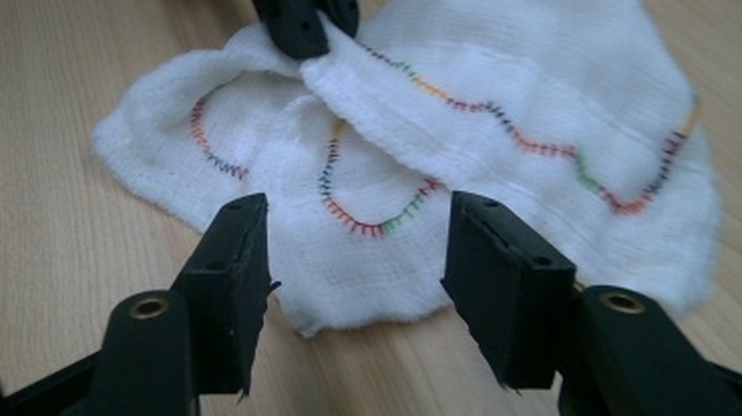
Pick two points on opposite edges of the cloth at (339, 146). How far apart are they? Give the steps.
Actual size ≈ 19.8 cm
Endpoints: (104, 161), (692, 126)
Size in pixels = √((692 − 104)² + (161 − 126)²) = 589 px
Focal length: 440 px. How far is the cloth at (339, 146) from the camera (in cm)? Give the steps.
Depth = focal length × actual size ÷ size in pixels = 440 × 19.8 ÷ 589 = 14.8 cm
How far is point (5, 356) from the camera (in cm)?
11.6
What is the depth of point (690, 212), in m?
0.151
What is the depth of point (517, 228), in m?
0.079
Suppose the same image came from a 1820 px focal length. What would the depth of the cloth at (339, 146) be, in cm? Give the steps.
Depth = focal length × actual size ÷ size in pixels = 1820 × 19.8 ÷ 589 = 61.2 cm
